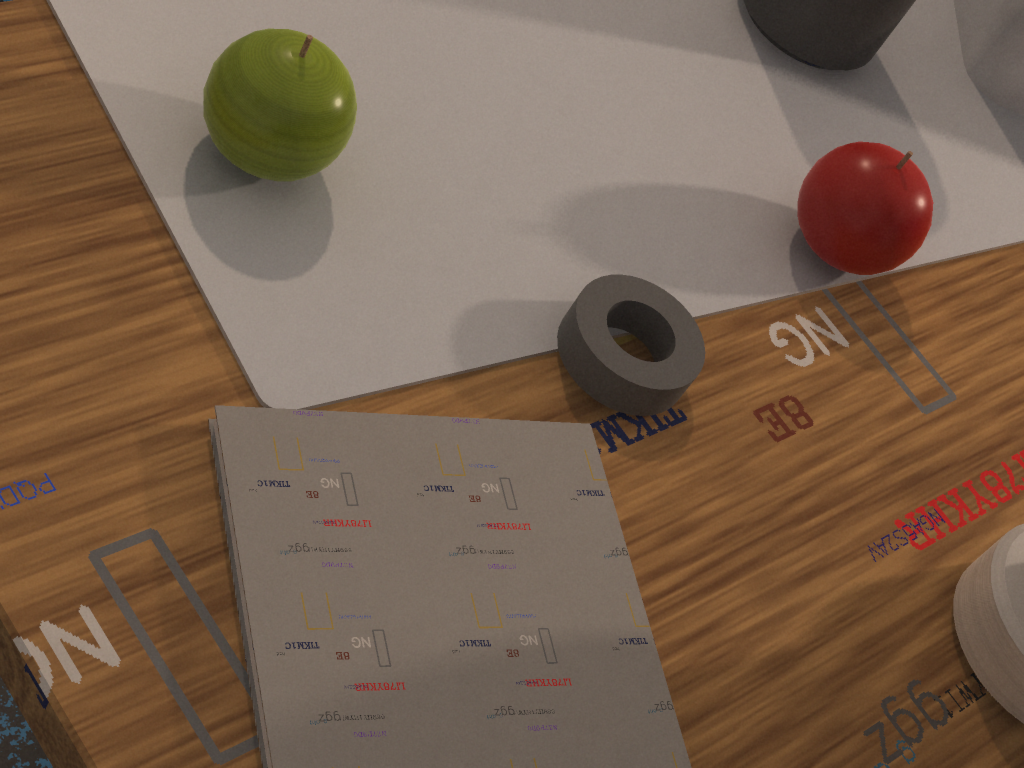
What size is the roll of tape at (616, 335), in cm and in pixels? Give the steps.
Real span ≈ 5.8 cm
Edge pixels: (573, 304), (688, 386)
Span in pixels = √((688 - 573)² + (386 - 304)²) = 141 px
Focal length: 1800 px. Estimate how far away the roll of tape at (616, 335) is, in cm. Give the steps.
Distance from the camera = focal length · real span / span in pixels = 1800 · 5.8 / 141 = 74.0 cm
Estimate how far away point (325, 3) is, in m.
0.823
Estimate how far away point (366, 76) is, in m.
0.805
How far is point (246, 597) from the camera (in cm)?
61.2
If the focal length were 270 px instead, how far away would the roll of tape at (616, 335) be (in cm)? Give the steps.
Distance from the camera = focal length · real span / span in pixels = 270 · 5.8 / 141 = 11.1 cm
